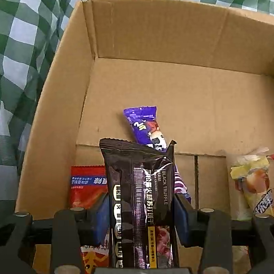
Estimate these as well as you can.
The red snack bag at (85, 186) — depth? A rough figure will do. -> roughly 0.24 meters
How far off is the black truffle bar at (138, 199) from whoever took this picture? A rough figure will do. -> roughly 0.14 meters
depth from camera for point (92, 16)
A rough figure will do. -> roughly 0.26 meters
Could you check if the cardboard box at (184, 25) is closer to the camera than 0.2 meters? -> no
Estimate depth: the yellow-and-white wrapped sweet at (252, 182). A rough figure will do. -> roughly 0.21 meters
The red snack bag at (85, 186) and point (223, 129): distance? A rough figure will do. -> roughly 0.17 meters
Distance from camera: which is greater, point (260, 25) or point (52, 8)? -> point (52, 8)
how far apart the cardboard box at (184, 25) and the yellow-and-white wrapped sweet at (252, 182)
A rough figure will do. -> roughly 0.19 meters
